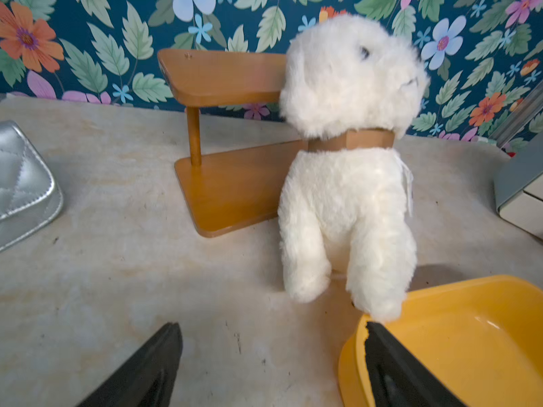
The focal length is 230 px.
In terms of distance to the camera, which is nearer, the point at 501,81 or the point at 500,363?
the point at 500,363

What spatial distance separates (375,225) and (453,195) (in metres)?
0.374

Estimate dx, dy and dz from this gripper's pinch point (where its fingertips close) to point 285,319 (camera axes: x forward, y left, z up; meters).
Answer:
(0.133, -0.012, -0.059)

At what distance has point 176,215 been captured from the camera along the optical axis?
28.6 cm

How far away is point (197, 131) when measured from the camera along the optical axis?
0.300 meters

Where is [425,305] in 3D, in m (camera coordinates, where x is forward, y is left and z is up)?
(0.214, -0.148, -0.092)

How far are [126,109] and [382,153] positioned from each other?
1.449ft

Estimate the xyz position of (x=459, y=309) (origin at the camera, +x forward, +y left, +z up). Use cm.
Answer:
(25.4, -21.6, -11.3)

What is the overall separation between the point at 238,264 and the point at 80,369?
0.147 meters

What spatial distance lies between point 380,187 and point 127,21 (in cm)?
44.9

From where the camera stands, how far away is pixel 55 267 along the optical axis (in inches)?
8.76

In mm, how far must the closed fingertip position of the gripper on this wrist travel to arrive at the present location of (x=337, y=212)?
114

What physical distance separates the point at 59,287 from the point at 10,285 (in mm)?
39

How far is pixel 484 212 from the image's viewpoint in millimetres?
413

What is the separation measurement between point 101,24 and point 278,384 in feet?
1.710

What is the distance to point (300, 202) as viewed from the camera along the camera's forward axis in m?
0.206

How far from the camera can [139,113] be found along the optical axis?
1.375 feet

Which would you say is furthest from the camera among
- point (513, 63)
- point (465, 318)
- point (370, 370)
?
point (513, 63)

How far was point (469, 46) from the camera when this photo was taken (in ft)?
1.556

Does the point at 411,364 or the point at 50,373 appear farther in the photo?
the point at 50,373

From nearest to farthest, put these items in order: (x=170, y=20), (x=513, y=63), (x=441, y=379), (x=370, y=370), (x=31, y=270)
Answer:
(x=441, y=379)
(x=370, y=370)
(x=31, y=270)
(x=170, y=20)
(x=513, y=63)

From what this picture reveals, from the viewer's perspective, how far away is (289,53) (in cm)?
18.1

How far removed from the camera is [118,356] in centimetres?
18.7

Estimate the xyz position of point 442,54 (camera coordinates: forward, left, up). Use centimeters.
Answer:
(47.7, -36.7, 29.9)

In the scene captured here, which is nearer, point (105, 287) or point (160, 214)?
point (105, 287)

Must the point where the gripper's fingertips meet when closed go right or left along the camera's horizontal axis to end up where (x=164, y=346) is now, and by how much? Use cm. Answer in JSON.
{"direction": "left", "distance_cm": 3.9}

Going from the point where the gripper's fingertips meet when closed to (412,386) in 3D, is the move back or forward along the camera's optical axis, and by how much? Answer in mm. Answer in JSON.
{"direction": "back", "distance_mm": 28}
